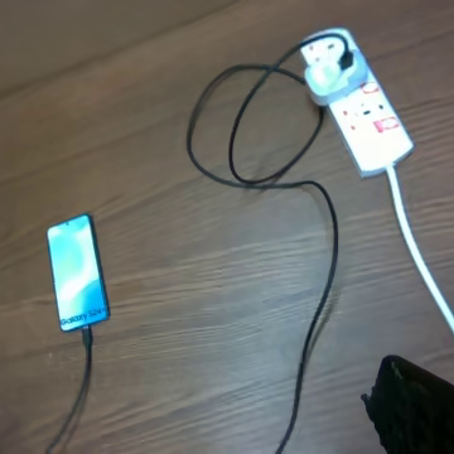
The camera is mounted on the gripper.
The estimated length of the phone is 0.16 metres.
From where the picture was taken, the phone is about 0.57 metres away.
